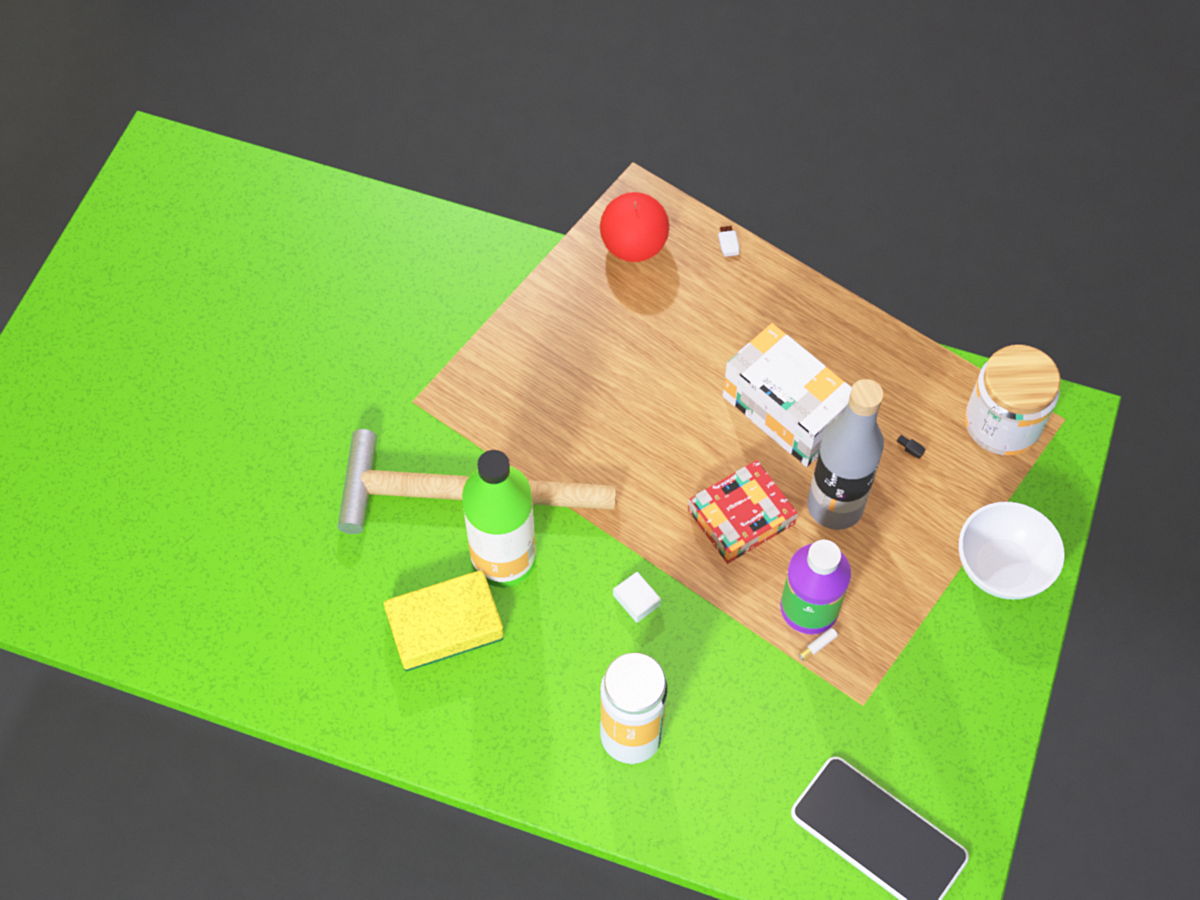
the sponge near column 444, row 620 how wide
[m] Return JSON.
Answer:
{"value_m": 0.07}
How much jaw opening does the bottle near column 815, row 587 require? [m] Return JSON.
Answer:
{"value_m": 0.06}
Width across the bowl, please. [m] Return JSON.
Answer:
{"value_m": 0.10}
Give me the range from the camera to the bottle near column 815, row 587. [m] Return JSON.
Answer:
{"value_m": 1.64}
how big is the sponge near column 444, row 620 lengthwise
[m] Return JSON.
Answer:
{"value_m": 0.10}
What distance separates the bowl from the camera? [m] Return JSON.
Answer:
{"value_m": 1.76}
